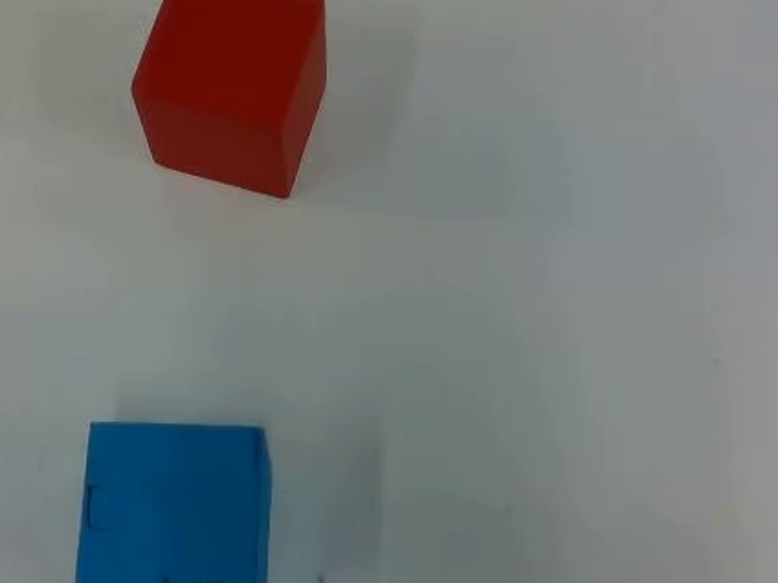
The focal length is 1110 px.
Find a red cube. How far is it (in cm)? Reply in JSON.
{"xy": [230, 83], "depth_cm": 34.3}
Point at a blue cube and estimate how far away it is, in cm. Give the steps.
Pixel: (175, 517)
Edge pixels: (81, 516), (268, 522)
Apparent size = √((268 - 81)² + (522 - 516)²) = 187 px
Physical size ≈ 5.1 cm
Depth = focal length · physical size / apparent size = 1110 · 5.1 / 187 = 30.3 cm
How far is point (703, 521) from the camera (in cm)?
35.1
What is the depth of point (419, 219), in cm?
38.2
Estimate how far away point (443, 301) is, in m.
0.37
